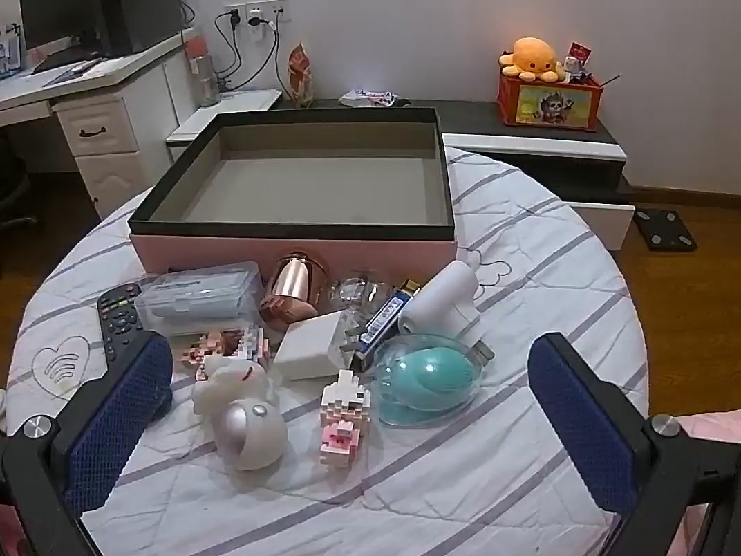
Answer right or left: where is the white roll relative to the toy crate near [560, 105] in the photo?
Left
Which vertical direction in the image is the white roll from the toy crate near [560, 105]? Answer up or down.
Down
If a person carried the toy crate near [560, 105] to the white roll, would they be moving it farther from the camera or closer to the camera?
Closer
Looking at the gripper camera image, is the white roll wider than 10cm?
No
